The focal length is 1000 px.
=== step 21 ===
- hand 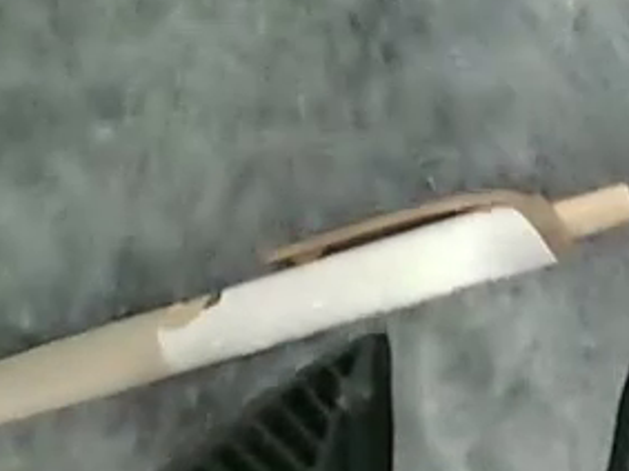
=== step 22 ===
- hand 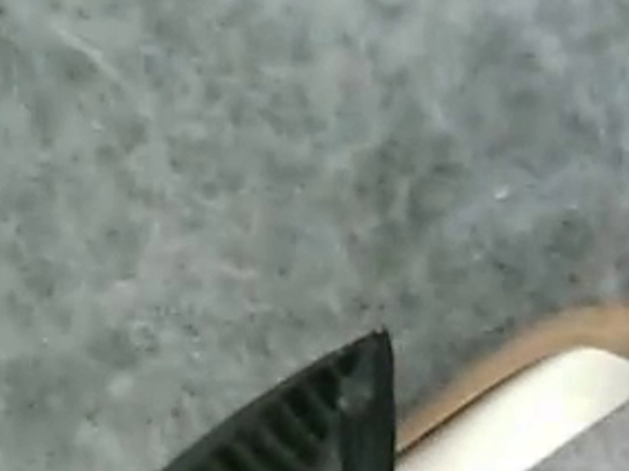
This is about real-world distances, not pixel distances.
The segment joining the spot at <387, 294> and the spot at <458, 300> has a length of 0.9 centimetres.
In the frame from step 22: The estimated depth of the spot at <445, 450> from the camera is 12.7 centimetres.
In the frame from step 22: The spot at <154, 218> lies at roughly 13.9 centimetres from the camera.
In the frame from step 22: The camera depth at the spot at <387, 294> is 12.8 centimetres.
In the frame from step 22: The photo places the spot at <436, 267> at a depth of 12.5 centimetres.
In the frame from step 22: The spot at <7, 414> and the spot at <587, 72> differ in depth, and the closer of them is the spot at <587, 72>.
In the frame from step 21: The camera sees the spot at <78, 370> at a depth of 18.3 centimetres.
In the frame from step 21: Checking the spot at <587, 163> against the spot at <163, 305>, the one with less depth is the spot at <587, 163>.
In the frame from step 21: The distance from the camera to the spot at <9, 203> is 19.3 centimetres.
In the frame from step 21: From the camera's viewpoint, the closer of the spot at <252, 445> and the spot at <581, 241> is the spot at <252, 445>.
